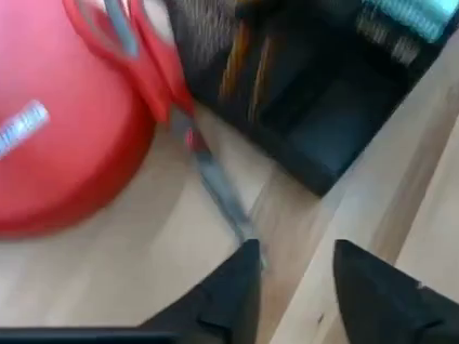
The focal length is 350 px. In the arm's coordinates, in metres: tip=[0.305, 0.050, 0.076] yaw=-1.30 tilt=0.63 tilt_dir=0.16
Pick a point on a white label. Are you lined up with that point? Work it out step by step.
White label: pixel (16, 128)
Where the gripper would land if lowered straight down: (278, 275)
Error right in the picture ≈ -0.133 m
Error up in the picture ≈ 0.070 m
Picture right, in the arm's axes = (cos(yaw), sin(yaw)) = (cos(-1.30), sin(-1.30)) = (0.267, -0.964)
Picture up, in the arm's axes = (-sin(yaw), cos(yaw)) = (0.964, 0.267)
Move = error right * picture right + error up * picture up = -0.133 * (0.267, -0.964) + 0.070 * (0.964, 0.267) = (0.032, 0.147) m
Target = tip + move = (0.305, 0.050) + (0.032, 0.147) = (0.337, 0.197) m
Distance to move = sqrt(0.032^2 + 0.147^2) = 0.150 m
Lined up (within 0.02 m)? 0.150 >= 0.02, so no
